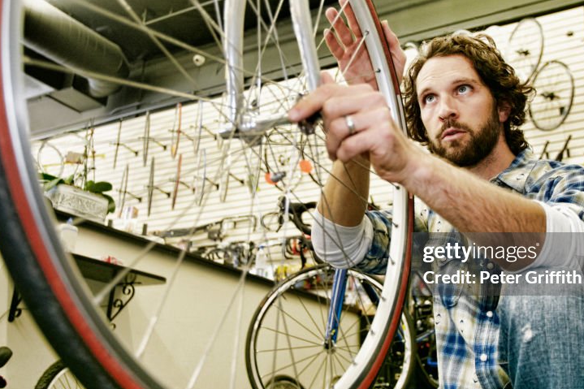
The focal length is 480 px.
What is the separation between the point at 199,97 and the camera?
84cm

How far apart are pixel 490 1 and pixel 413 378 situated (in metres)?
3.60

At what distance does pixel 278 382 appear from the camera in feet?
11.3

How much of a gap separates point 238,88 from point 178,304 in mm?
2472

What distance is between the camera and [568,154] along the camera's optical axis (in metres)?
4.00

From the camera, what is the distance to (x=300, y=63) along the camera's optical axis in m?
0.96

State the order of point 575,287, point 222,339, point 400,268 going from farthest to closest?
point 222,339 → point 400,268 → point 575,287

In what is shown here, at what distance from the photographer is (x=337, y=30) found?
48.7 inches

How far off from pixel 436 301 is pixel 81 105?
685 cm

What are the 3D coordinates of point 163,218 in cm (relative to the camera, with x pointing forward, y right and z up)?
(609, -158, -29)

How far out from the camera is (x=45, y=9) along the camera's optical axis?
495 centimetres

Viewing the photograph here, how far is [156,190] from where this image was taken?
6.18 meters

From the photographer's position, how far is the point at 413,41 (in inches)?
190

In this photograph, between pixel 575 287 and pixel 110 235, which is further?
pixel 110 235

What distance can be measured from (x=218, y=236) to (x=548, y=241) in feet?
15.4

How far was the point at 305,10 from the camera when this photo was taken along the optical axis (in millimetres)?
897

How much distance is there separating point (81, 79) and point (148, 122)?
1.23 meters

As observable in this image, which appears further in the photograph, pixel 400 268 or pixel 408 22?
pixel 408 22

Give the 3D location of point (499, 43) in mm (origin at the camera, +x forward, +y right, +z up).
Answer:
(4530, 2066, 1501)

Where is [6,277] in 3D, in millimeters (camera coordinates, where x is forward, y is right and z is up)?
(2319, -1300, -374)

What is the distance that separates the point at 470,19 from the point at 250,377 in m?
3.97

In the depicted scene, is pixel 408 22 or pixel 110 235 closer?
pixel 110 235

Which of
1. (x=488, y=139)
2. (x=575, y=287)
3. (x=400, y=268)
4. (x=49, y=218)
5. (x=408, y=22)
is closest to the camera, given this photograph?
(x=49, y=218)
